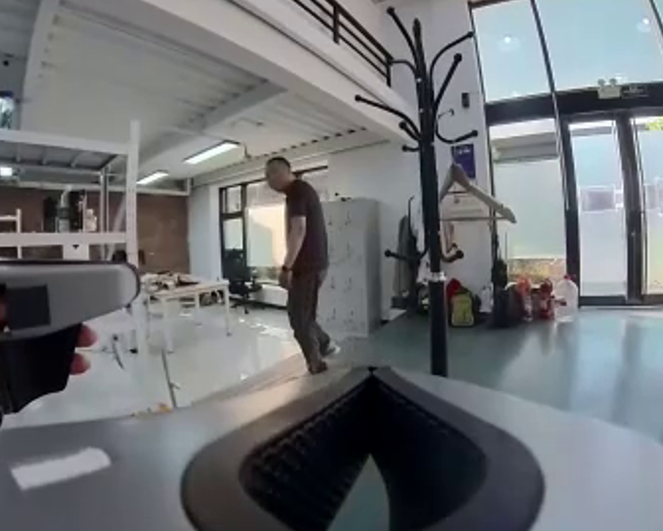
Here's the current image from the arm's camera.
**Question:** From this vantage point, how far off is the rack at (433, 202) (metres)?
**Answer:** About 0.73 m from the camera.

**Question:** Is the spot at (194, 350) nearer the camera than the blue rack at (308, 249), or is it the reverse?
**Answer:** I don't see the blue rack anywhere in the frame.

